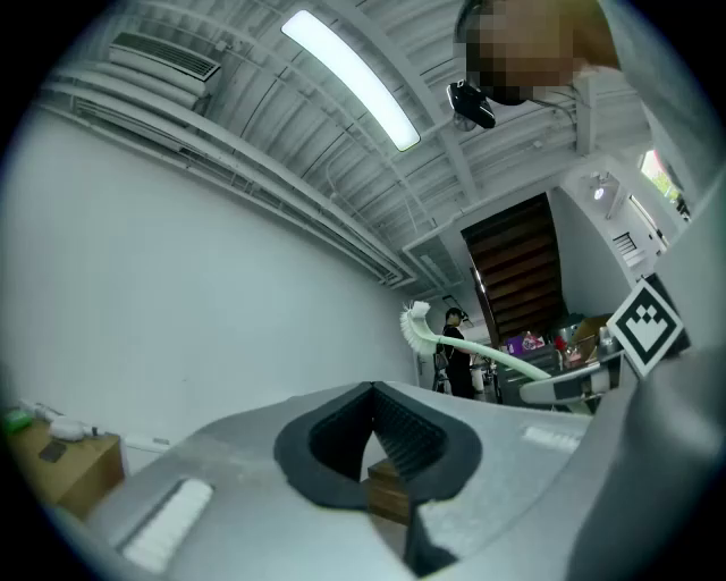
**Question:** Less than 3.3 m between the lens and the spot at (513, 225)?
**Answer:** yes

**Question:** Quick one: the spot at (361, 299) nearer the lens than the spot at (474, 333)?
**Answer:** yes

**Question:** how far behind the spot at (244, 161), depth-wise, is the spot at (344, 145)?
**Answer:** 0.26 m

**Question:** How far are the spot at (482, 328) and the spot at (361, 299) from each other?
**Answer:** 3.74 m

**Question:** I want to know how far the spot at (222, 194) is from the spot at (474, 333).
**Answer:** 5.50 m

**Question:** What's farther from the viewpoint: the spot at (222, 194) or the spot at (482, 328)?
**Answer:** the spot at (482, 328)

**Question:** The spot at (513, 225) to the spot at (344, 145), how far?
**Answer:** 2.25 m

